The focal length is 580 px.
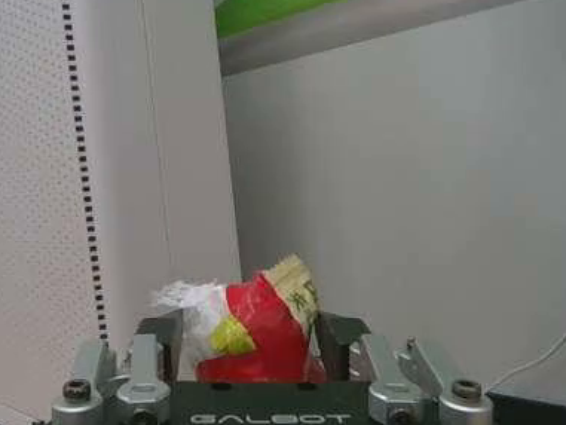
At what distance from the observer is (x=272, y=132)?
4.063 feet

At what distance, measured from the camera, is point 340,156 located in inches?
45.16

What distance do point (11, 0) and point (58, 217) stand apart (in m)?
0.34

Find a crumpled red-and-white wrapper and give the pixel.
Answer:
(235, 327)

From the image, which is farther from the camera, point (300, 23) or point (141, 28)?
point (300, 23)

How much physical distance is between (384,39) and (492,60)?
0.20 meters

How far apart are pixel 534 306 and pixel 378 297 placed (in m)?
0.28

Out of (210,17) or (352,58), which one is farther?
(352,58)

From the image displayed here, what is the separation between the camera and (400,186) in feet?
3.55

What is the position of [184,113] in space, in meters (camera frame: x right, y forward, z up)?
(-0.156, 0.907, 0.156)

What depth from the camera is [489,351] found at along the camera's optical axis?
102.6 cm

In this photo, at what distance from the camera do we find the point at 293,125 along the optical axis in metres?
1.20

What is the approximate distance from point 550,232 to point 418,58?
355 mm

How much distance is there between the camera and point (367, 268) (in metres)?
1.15

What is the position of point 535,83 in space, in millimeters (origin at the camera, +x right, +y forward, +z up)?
(382, 922, 196)

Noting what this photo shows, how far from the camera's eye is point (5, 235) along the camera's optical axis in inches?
36.95

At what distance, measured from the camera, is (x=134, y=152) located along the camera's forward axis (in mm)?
826
